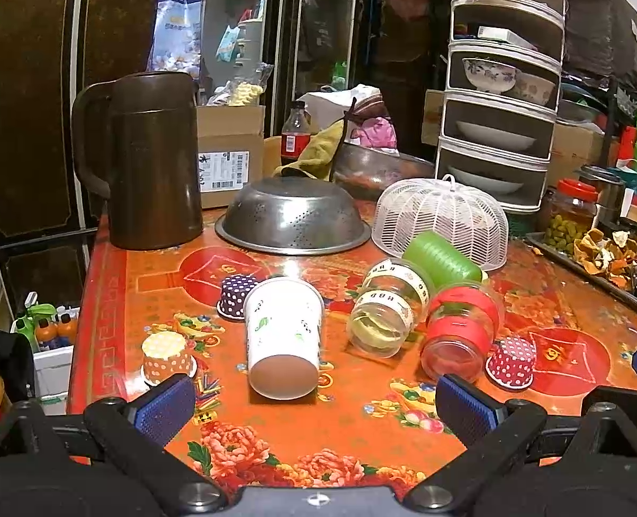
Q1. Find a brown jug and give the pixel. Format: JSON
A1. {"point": [150, 161]}

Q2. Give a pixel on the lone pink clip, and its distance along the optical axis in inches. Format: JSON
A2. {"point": null, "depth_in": null}

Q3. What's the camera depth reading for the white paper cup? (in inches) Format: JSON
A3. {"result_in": 10.9}

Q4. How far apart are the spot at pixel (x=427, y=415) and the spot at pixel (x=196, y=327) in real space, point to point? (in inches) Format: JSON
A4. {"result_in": 9.1}

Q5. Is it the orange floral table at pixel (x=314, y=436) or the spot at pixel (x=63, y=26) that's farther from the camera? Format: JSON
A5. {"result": "spot at pixel (x=63, y=26)"}

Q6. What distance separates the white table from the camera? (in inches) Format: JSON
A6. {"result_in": null}

